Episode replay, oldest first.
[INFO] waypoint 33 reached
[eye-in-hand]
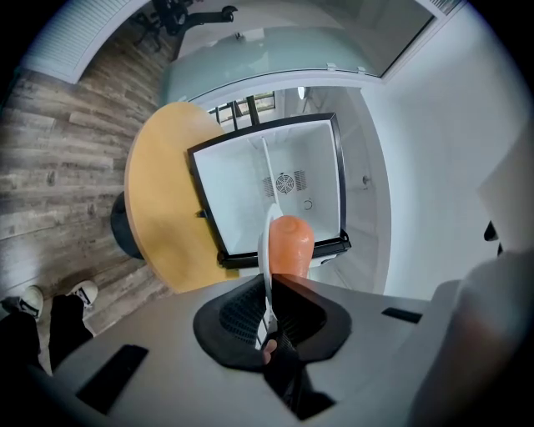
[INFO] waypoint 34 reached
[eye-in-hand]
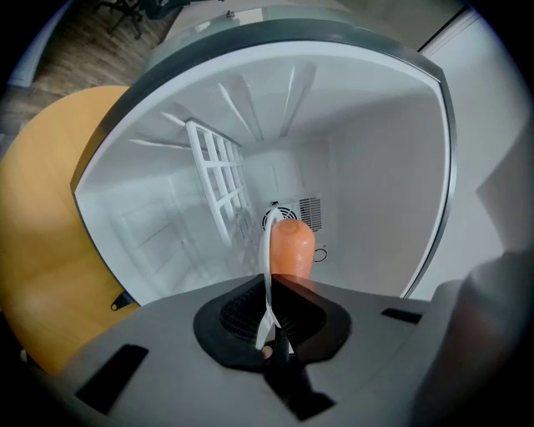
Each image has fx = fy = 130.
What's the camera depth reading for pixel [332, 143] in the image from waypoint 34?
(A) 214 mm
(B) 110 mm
A
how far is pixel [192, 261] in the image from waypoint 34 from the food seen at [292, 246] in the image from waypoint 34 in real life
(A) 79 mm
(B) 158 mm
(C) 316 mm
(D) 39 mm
C
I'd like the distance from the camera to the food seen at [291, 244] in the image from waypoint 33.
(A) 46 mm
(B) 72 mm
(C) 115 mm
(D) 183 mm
C
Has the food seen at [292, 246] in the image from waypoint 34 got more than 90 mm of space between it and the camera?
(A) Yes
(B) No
A
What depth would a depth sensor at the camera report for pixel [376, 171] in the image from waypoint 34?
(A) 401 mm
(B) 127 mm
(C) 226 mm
B
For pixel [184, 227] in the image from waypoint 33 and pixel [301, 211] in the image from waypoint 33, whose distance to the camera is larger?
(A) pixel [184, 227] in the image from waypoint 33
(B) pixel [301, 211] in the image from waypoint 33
B
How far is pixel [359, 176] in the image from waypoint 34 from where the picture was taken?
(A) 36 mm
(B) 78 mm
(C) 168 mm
C
